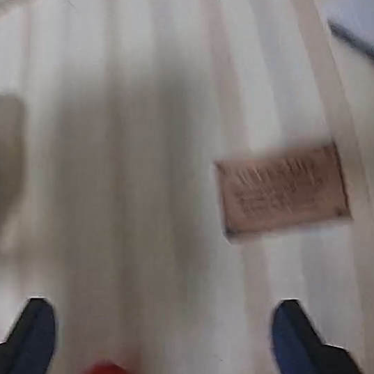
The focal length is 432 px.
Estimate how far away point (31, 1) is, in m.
0.360
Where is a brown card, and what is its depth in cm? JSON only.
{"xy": [281, 188], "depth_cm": 24.6}
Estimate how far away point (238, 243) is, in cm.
24.8
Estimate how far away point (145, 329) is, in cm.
25.5
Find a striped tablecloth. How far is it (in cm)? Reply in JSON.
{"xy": [165, 71], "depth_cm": 29.2}
